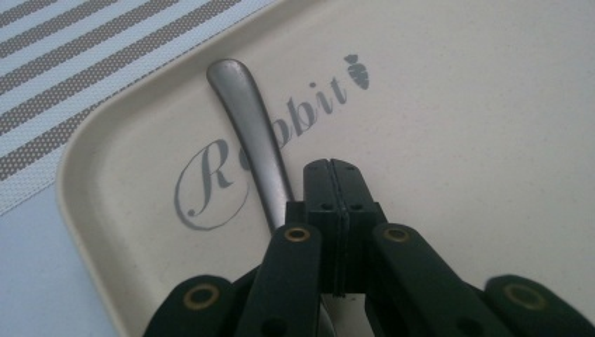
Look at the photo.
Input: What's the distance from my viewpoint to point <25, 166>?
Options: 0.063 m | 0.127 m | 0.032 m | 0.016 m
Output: 0.127 m
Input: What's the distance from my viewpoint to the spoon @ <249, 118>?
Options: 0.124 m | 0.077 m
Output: 0.124 m
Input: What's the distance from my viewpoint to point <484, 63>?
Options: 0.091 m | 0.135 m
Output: 0.135 m
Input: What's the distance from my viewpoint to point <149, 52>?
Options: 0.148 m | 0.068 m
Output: 0.148 m
